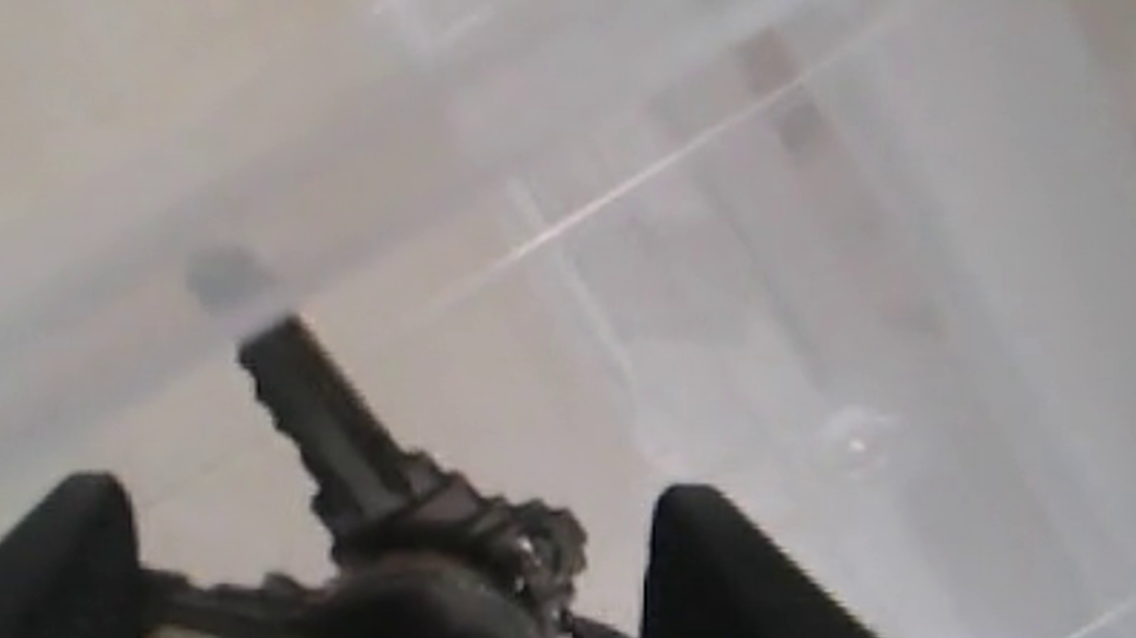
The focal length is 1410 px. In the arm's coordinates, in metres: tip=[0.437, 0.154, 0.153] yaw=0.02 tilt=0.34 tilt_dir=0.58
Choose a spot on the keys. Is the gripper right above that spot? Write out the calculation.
Keys: at (413, 622)
Spot straight below the gripper: (378, 549)
Error right in the picture ≈ 0.002 m
Error up in the picture ≈ -0.006 m
Picture right, in the arm's axes = (cos(yaw), sin(yaw)) = (cos(0.02), sin(0.02)) = (1.000, 0.020)
Picture up, in the arm's axes = (-sin(yaw), cos(yaw)) = (-0.020, 1.000)
Move = error right × picture right + error up × picture up = 0.002 × (1.000, 0.020) + (-0.006) × (-0.020, 1.000) = (0.002, -0.006) m
Target = tip + move = (0.437, 0.154) + (0.002, -0.006) = (0.439, 0.148) m
Length of the move = √(0.002² + (-0.006)²) = 0.006 m
Lined up (within 0.02 m)? 0.006 < 0.02, so yes
